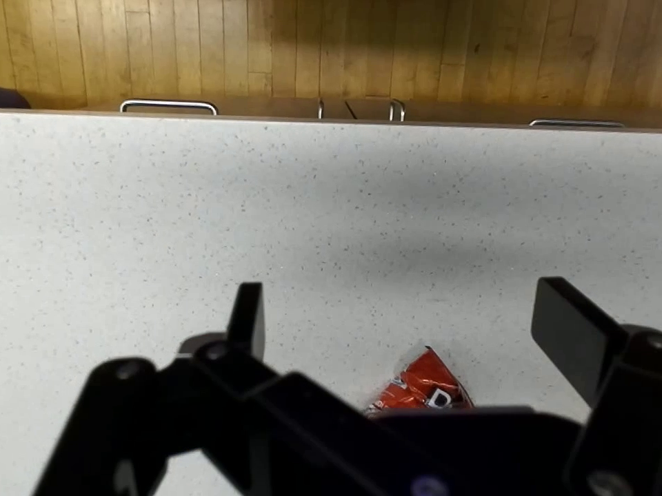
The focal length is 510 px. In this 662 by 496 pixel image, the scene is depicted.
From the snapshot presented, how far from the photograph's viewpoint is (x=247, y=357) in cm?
11.5

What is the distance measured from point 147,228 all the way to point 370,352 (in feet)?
0.787

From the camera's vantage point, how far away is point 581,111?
1248mm

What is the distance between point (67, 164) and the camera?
16.72 inches

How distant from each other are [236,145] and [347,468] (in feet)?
1.232

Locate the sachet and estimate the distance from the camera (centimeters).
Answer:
(427, 386), 47.1 centimeters

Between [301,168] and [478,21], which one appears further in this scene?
[478,21]

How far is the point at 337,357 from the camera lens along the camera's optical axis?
1.620 feet

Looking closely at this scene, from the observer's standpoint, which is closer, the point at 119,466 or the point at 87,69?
the point at 119,466

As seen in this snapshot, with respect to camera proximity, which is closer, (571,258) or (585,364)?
(585,364)

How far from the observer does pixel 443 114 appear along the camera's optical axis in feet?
3.900

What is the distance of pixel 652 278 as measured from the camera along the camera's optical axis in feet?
1.544

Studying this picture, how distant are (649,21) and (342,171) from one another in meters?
1.130

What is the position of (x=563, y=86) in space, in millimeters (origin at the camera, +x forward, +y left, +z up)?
(1232, -548, 383)

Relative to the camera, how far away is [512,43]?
1197mm

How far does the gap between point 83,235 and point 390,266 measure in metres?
0.280

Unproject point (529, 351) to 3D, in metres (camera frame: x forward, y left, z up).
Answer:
(0.495, -0.189, -0.099)

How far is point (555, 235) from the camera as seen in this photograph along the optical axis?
0.455m
